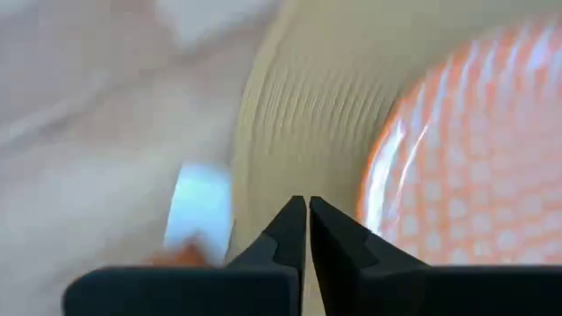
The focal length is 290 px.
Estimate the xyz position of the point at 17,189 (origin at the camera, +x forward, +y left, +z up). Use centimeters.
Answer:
(16.8, 15.3, -1.8)

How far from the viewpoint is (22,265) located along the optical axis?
166mm

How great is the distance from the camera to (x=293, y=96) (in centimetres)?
17.9

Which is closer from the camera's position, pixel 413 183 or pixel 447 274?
pixel 447 274

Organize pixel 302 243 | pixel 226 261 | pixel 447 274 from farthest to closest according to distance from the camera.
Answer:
pixel 226 261 → pixel 302 243 → pixel 447 274

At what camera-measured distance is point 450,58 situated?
0.18 metres

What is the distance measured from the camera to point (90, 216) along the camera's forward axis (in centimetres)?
17.0

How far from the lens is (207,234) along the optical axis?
0.566 ft

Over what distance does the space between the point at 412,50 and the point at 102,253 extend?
228 mm

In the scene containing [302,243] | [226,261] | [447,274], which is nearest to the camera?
[447,274]

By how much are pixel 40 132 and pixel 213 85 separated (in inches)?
4.12

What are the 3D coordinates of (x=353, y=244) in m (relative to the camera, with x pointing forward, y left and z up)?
(0.068, -0.017, -0.020)

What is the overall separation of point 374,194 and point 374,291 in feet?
0.44

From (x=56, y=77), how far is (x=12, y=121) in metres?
0.04

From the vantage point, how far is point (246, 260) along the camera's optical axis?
2.39 inches

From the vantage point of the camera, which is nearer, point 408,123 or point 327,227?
point 327,227

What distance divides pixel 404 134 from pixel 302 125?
0.06m

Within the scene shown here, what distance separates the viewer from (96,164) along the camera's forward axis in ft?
0.56

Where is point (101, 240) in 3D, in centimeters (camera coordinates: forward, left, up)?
(17.0, 10.6, -4.8)

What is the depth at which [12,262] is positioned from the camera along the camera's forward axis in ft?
0.55

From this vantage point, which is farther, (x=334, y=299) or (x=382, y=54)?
(x=382, y=54)

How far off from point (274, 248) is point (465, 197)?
0.17m

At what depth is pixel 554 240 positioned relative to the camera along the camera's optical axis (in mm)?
183
